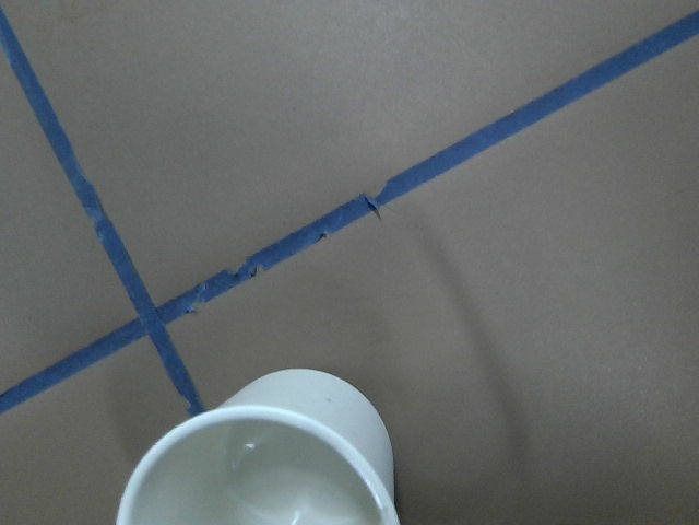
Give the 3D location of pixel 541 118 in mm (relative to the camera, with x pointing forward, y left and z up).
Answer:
(240, -91, 68)

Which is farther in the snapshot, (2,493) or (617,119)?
(2,493)

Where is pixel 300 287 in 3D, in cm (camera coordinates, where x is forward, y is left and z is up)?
(24.9, 2.5, -1.3)

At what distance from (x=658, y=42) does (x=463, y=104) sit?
0.094 m

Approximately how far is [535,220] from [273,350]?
14.2 centimetres

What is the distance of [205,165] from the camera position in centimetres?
25.5

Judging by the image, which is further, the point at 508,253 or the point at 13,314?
the point at 13,314

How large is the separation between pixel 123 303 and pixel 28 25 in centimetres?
15.6

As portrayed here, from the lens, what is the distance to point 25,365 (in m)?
0.262

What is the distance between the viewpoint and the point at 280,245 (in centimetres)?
25.1

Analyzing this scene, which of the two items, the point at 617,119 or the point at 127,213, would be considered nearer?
the point at 617,119

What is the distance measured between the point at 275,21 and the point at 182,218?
0.109 m

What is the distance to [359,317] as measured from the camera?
24.7 cm

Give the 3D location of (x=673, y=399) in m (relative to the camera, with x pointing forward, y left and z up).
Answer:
(0.233, -0.149, -0.064)

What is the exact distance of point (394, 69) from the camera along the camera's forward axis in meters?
0.247

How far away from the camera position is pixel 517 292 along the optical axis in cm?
24.0

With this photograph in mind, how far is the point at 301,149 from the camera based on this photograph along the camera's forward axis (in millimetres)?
251

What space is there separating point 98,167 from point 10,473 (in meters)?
0.165

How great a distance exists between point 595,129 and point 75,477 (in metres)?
0.310

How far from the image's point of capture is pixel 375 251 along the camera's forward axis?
246mm

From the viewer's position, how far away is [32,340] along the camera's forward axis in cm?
26.1
